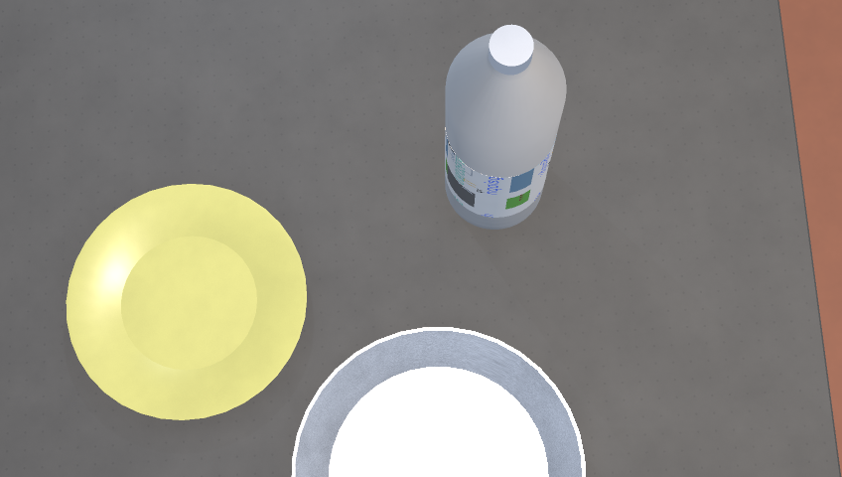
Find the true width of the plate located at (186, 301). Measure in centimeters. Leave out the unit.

20.8

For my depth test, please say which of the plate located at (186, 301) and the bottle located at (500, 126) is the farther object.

plate

